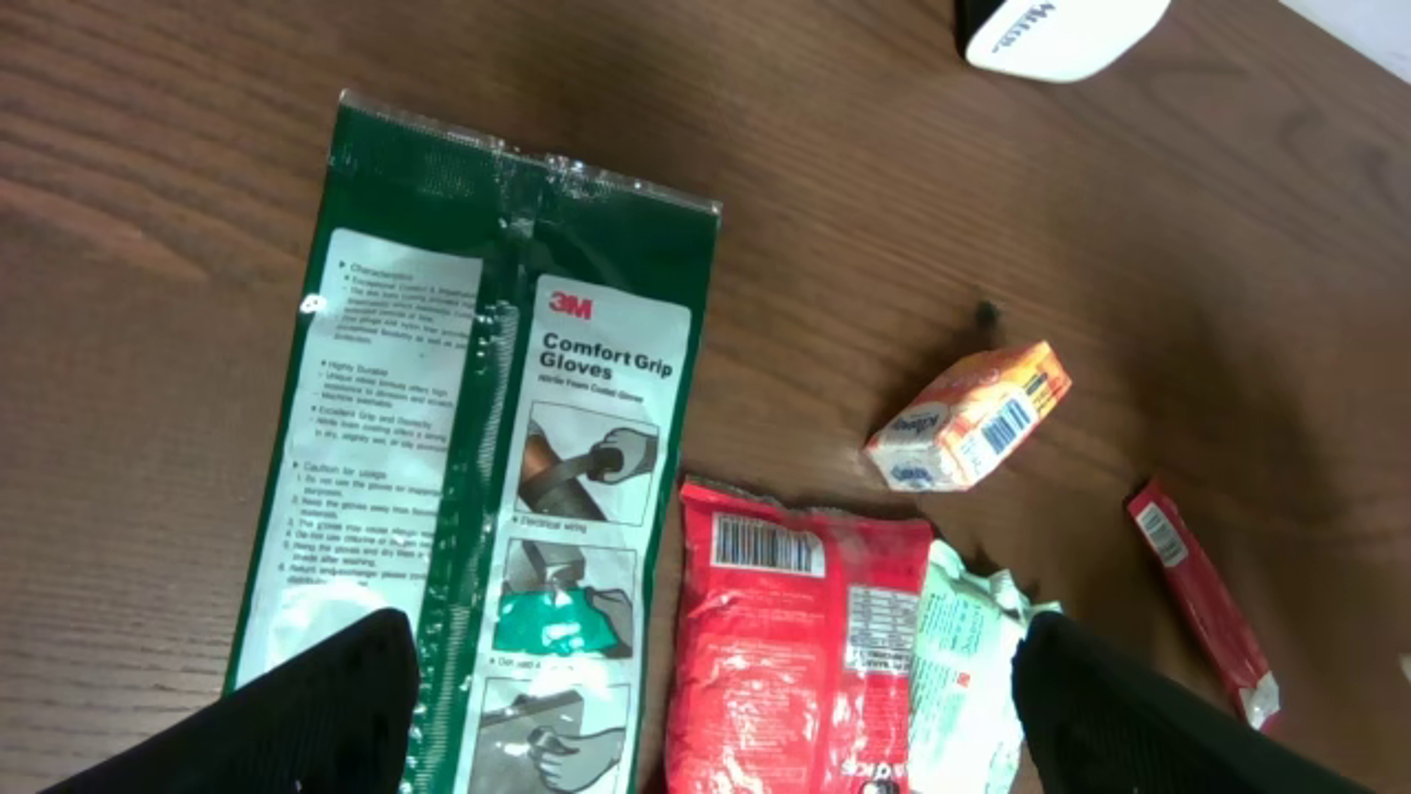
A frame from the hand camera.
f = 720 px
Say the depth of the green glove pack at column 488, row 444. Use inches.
9.7 inches
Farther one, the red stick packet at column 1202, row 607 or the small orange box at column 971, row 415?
the red stick packet
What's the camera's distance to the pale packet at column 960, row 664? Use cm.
29.4 centimeters
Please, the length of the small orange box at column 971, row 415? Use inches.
3.4 inches
